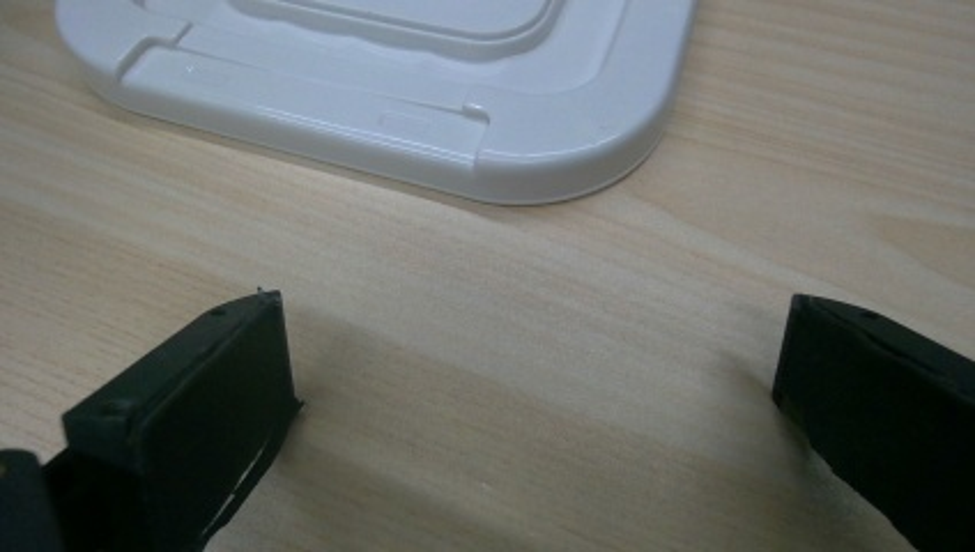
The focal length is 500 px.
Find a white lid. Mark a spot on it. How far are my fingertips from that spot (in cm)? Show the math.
Where the fingertips would meet: pixel (526, 304), depth ≈ 11.2 cm
White lid: pixel (493, 100), depth ≈ 11.6 cm
Forward = object depth - fingertip depth = 11.6 - 11.2 = 0.4 cm
Right of the fingertips ≈ -0.7 cm
Down from the fingertips ≈ -4.7 cm
Total distance = √(forward² + right² + down²) = √(0.4² + (-0.7)² + (-4.7)²) = 4.8 cm
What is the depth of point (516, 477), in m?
0.090
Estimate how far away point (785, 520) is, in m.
0.087
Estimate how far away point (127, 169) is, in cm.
12.3
